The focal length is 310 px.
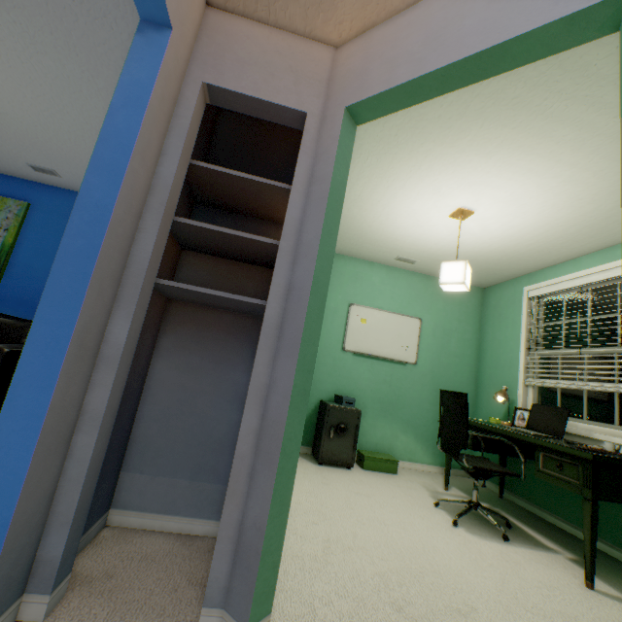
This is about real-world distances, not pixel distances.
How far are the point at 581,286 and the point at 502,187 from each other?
1.57m

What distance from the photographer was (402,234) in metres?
3.29

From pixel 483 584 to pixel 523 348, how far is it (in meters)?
2.59

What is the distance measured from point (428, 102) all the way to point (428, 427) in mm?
3525

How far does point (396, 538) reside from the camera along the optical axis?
1979mm

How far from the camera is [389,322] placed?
160 inches

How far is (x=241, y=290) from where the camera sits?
187cm

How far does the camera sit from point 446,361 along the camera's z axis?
4.12 meters

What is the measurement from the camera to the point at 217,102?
149cm

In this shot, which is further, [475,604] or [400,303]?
[400,303]

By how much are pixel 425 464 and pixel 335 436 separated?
1.38 metres

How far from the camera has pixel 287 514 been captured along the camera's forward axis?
3.81ft

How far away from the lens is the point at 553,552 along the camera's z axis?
2203mm

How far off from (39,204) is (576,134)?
5011 mm

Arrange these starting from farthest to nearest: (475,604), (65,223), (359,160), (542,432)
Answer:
1. (65,223)
2. (542,432)
3. (359,160)
4. (475,604)

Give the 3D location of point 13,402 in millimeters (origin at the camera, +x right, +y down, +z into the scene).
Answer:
(-877, 270, 916)

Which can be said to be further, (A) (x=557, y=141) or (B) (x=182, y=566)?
(A) (x=557, y=141)

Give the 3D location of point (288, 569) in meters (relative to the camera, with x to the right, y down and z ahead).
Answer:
(-0.11, 1.23, 1.49)

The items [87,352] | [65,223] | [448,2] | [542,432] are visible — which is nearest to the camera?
[87,352]

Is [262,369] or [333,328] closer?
[262,369]

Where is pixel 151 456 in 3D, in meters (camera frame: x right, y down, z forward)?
(-0.85, 0.77, 1.65)

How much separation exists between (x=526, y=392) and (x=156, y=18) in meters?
4.20

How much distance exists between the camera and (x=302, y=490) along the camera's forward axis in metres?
2.50
